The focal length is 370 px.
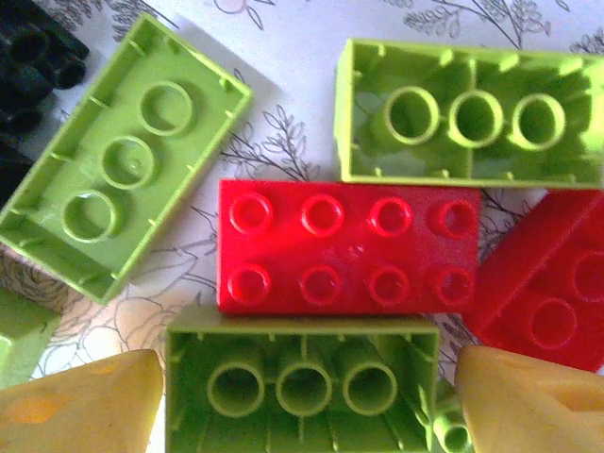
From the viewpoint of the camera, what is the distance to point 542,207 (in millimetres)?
101

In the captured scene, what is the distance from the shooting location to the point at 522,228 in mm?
101

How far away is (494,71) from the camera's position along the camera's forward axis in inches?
3.54

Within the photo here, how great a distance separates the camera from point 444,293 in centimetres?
8.8

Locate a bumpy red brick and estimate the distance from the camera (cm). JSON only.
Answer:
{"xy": [347, 247], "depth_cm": 8.6}

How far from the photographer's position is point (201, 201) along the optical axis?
0.336 feet

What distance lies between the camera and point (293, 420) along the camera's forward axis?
93 mm

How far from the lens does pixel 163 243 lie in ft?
0.334

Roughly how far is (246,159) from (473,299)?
0.069 metres

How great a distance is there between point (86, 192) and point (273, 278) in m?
0.051

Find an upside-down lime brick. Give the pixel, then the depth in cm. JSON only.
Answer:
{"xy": [302, 387], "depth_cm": 9.3}

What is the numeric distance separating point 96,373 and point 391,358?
0.234 ft

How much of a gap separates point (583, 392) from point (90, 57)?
0.138m

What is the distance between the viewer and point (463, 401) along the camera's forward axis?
9.0 cm

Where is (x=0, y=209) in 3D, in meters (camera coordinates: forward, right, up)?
(0.091, -0.076, 0.004)

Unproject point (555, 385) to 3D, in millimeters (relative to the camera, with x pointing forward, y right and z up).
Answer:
(70, 48, -31)
